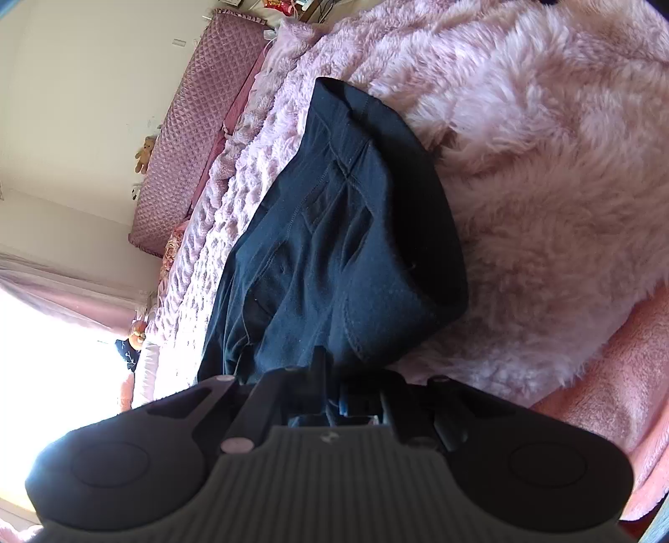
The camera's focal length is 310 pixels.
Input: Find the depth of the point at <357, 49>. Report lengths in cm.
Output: Around 29.6 cm
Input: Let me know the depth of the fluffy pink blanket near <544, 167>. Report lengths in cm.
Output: Around 10.6 cm
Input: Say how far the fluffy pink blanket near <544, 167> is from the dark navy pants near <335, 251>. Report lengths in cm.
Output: Around 15.7 cm
